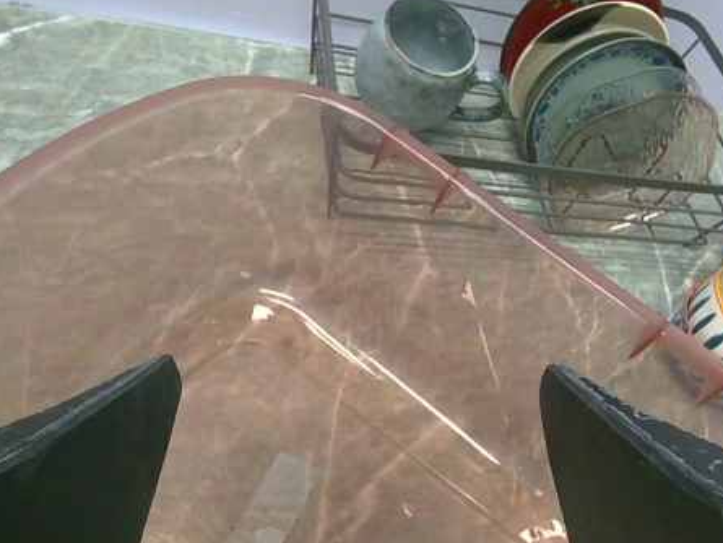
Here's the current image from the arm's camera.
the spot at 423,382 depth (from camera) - 0.451 m
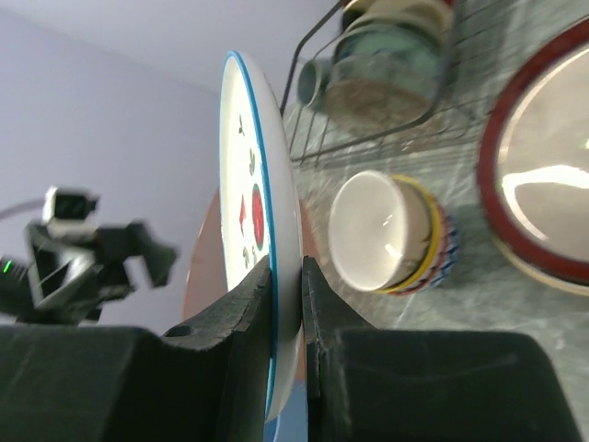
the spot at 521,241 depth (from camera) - 0.307 m
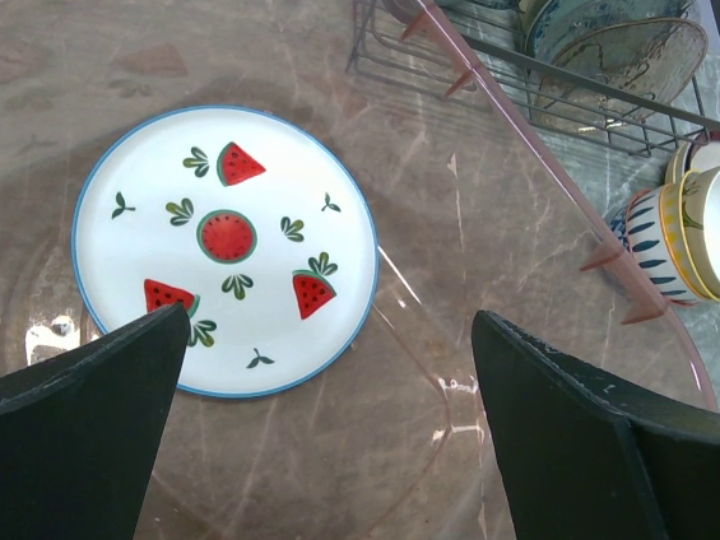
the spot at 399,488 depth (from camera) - 0.364 m
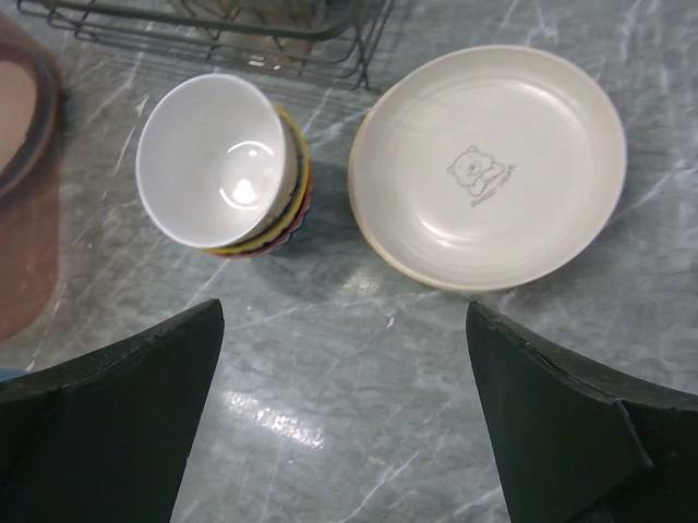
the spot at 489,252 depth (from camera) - 0.326 m
